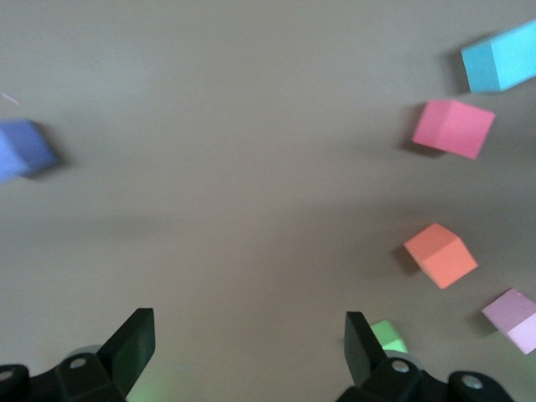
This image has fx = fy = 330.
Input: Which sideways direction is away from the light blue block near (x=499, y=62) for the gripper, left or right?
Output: left
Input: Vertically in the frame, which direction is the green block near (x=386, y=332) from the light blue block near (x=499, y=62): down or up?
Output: down
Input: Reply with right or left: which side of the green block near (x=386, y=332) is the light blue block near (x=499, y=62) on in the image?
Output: right
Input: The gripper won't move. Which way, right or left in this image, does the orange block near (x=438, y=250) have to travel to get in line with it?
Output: left
